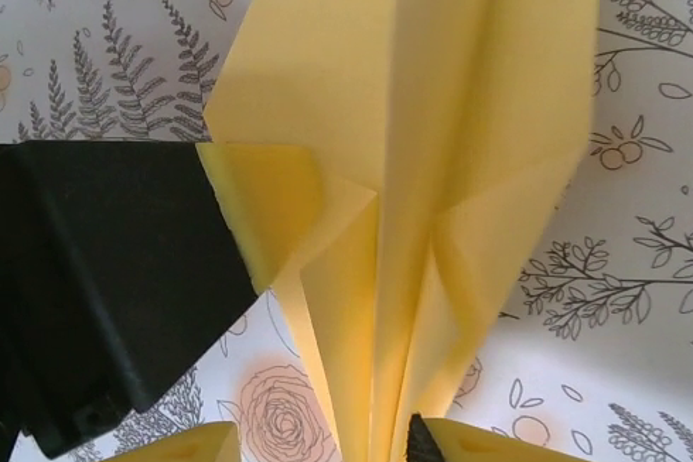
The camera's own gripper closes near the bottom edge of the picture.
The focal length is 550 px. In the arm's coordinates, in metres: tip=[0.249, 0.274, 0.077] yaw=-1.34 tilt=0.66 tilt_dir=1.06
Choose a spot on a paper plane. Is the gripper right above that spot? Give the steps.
Paper plane: at (429, 79)
Where the gripper would land: (423, 377)
Gap right in the image ≈ 0.005 m
Gap up in the image ≈ 0.070 m
Image right, in the arm's axes = (cos(yaw), sin(yaw)) = (cos(-1.34), sin(-1.34)) = (0.229, -0.973)
Image up, in the arm's axes = (-sin(yaw), cos(yaw)) = (0.973, 0.229)
Move = gap right * image right + gap up * image up = 0.005 * (0.229, -0.973) + 0.070 * (0.973, 0.229) = (0.069, 0.011) m
Target = tip + move = (0.249, 0.274) + (0.069, 0.011) = (0.318, 0.285) m
Length of the move = sqrt(0.069^2 + 0.011^2) = 0.070 m
Lined up (within 0.02 m)? 0.070 >= 0.02, so no
